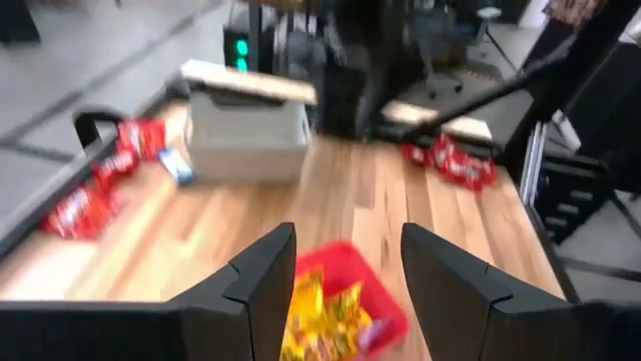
### Along the viewing direction, how far away is the red bin @ (386, 321)?
About 353 mm

### Report the depth value at the surface at (21, 274).
About 373 mm

### Distance of the surface at (601, 193) from the lens?
About 686 mm

### Looking at this photo, would you say the surface at (67, 115) is nearer to the camera than the surface at (400, 88)? (yes/no)
No

